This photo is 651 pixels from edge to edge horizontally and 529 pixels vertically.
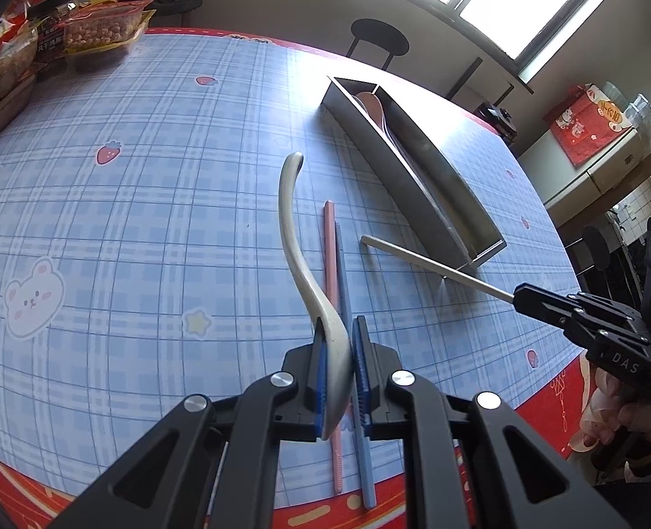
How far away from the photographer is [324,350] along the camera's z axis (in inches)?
3.85

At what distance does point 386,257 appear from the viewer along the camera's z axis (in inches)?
9.49

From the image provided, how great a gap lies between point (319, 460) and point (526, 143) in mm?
2378

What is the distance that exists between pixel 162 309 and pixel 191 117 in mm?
196

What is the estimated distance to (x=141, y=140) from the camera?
0.20m

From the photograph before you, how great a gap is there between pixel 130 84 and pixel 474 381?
49.8 centimetres

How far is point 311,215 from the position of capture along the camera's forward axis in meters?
0.23

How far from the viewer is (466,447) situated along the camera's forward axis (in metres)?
0.06

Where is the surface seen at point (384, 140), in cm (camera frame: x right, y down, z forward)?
(6.0, -12.6, 26.0)

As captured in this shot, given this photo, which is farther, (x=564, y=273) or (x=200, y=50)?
(x=564, y=273)

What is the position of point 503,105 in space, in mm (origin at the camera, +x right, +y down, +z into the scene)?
(1136, -1023, 1299)

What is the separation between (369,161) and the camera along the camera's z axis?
29.3cm

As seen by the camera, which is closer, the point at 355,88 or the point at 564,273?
the point at 355,88

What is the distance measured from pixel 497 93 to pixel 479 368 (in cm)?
176.3

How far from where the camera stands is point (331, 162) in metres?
0.27

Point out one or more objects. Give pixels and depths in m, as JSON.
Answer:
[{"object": "bench", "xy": [135, 194], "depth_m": 0.176}]

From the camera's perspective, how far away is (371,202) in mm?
267

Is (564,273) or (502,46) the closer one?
(564,273)
